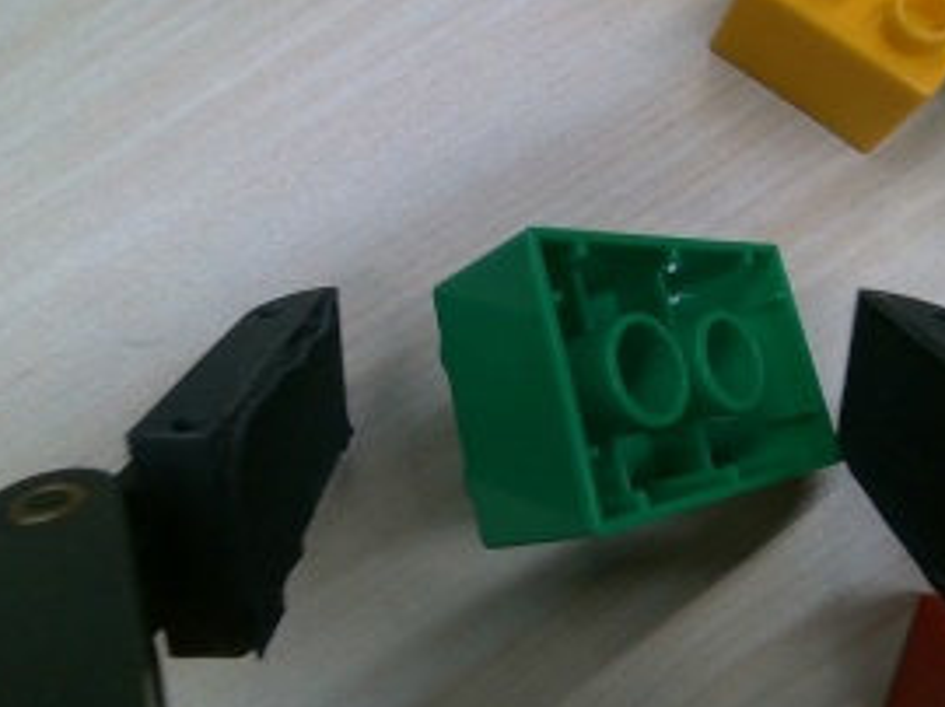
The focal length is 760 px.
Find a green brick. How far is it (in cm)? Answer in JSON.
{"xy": [659, 351], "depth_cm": 7.6}
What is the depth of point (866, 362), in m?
0.086
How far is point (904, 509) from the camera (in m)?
0.081
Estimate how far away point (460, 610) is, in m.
0.103
